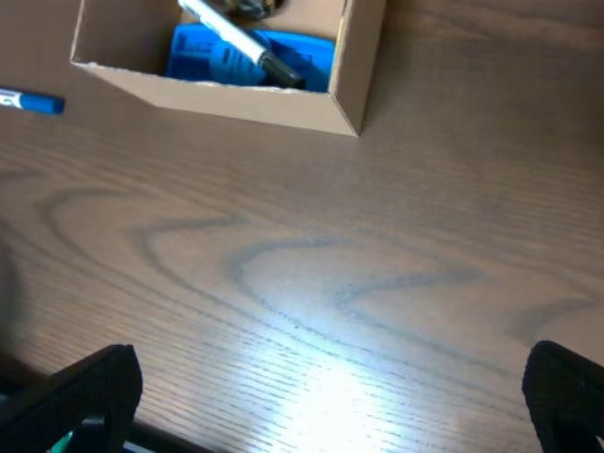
Tell me the along-axis distance from the gripper's tips to the box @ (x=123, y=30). The box is 277 millimetres ahead.
does the gripper need to shift right to line up with the box
(Y/N) N
On the wrist camera, does the arm need to shift up or down to be pointed dead at the box? Direction: up.
